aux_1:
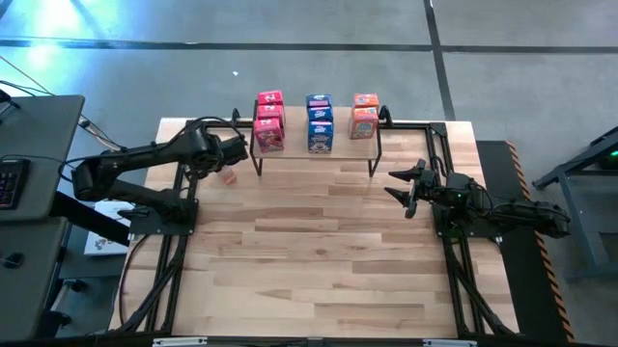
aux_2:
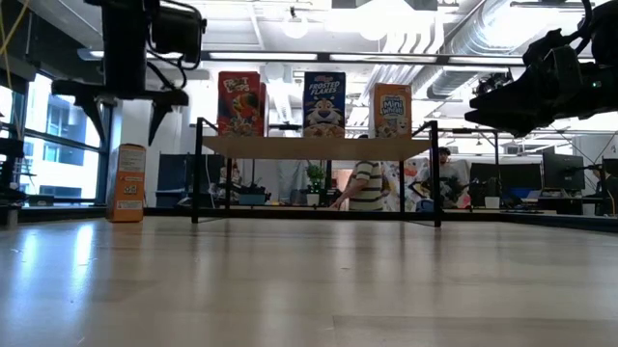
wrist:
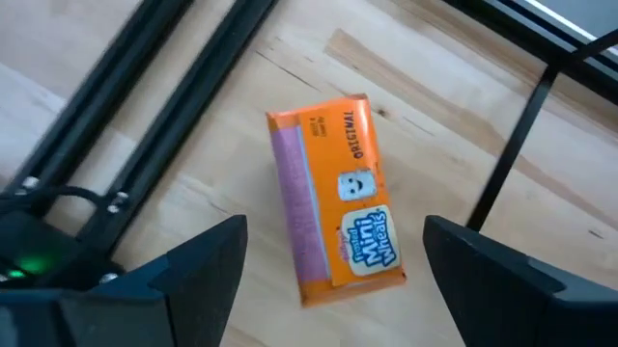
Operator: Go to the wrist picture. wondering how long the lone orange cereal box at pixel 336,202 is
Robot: Roughly 69 millimetres.
